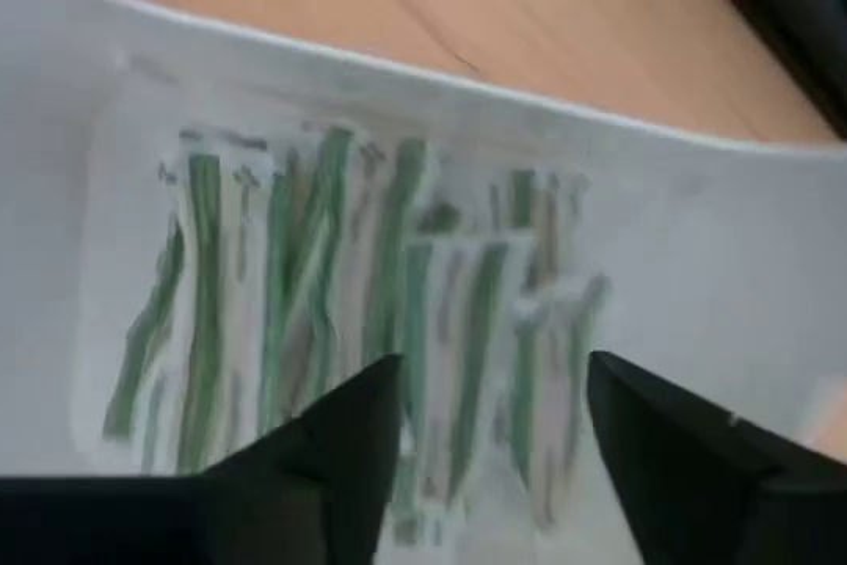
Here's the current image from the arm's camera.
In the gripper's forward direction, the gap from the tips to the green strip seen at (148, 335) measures 27 millimeters.
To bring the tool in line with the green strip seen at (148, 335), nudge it left.
